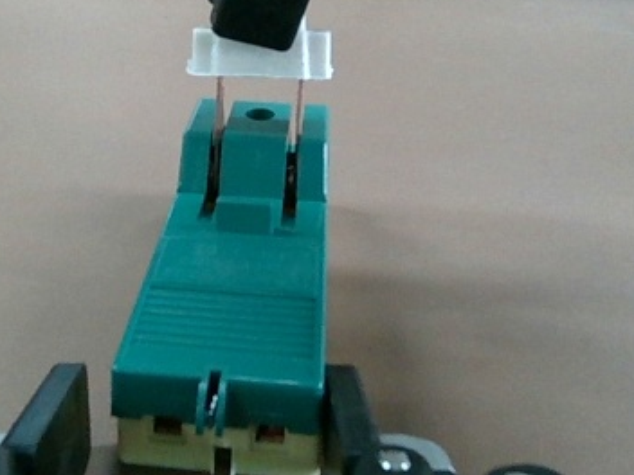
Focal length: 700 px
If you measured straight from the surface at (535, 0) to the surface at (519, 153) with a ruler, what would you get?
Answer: 27.8 cm.
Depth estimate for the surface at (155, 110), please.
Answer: 31.5 cm.
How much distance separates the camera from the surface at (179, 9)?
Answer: 45.2 cm.
